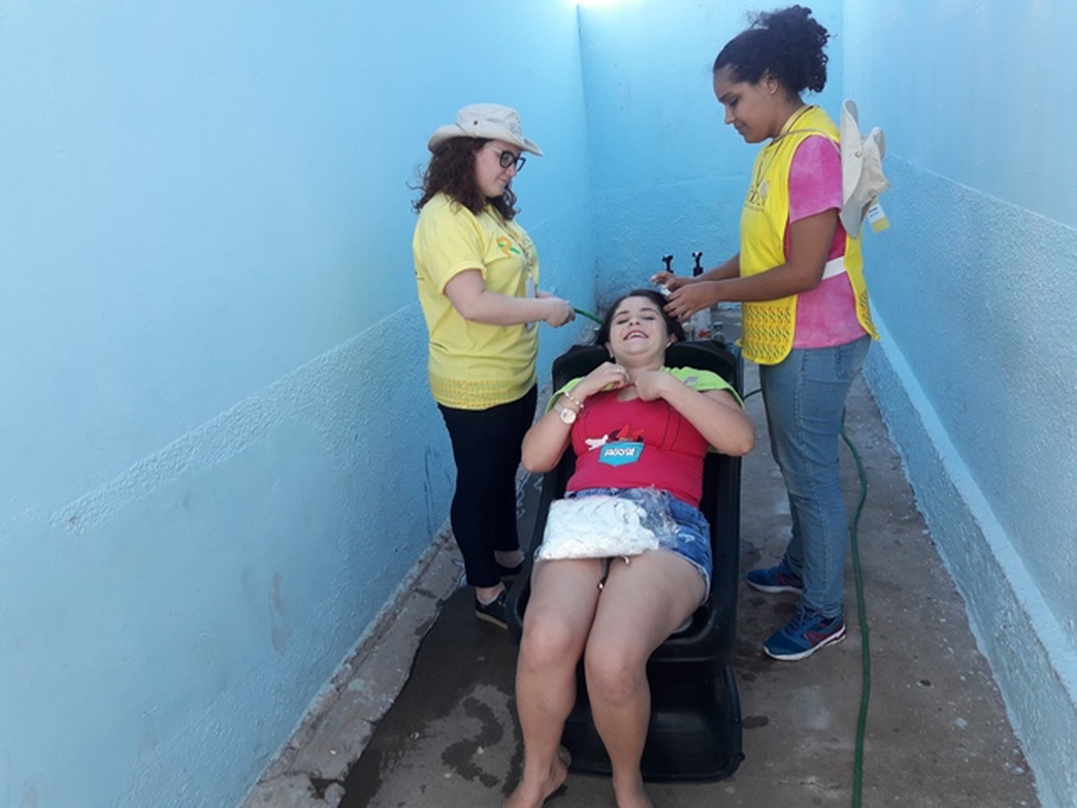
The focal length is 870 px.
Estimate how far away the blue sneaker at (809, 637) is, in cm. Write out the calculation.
Edges: (765, 653), (841, 615)
True size across the line of sight ~ 25.0 cm
Apparent size = sqrt((841 - 765)**2 + (653 - 615)**2) = 85 px
Distance from the camera = focal length * true size / apparent size = 870 * 25.0 / 85 = 255.9 cm
